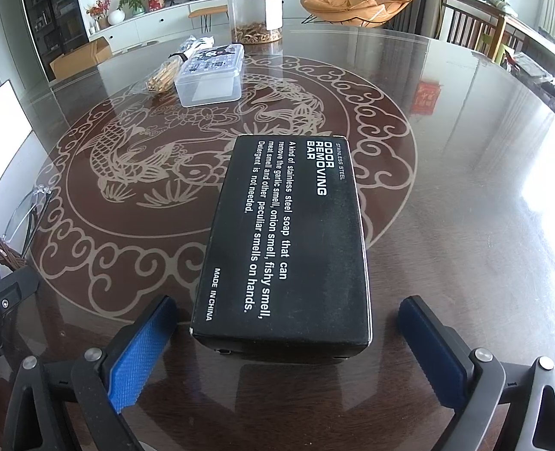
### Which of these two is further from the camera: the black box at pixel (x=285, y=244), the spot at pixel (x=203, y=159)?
spot at pixel (x=203, y=159)

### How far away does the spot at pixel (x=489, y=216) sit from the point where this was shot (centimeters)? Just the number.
15.0

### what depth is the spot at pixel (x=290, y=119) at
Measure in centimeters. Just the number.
21.4

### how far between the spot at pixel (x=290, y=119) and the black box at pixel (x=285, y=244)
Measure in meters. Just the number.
0.152

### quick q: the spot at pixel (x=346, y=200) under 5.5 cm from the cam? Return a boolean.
false

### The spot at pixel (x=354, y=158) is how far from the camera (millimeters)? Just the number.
183

